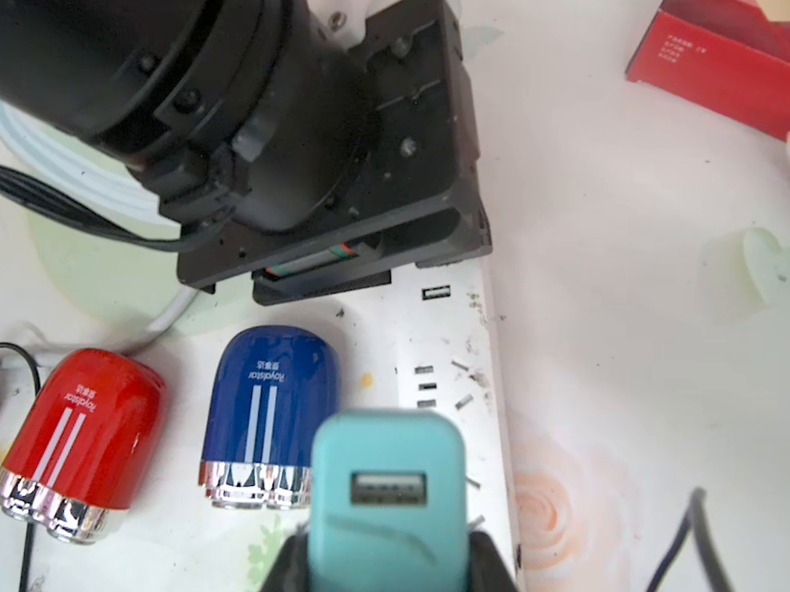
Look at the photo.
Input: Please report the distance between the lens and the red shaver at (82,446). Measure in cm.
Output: The red shaver at (82,446) sits about 21.7cm away.
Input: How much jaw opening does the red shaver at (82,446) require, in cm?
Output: That'd be about 5.3cm.
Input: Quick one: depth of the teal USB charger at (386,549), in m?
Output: I'd estimate 0.074m.
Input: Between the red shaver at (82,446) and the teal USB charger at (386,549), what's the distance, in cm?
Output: 19.2cm
